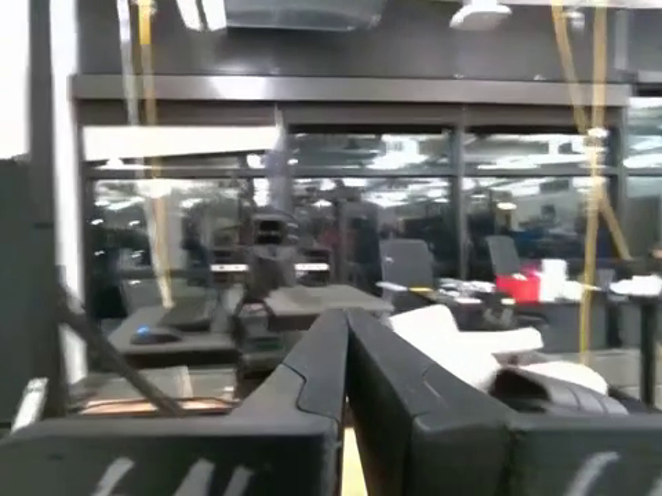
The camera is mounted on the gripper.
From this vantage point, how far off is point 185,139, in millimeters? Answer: 4003 mm.
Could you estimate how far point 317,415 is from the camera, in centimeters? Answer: 5.8 cm.
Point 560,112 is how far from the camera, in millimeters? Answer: 4476 mm.
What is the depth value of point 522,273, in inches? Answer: 108.2 in.
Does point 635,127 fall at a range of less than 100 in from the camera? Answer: No.
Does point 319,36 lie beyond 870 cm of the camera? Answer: No.
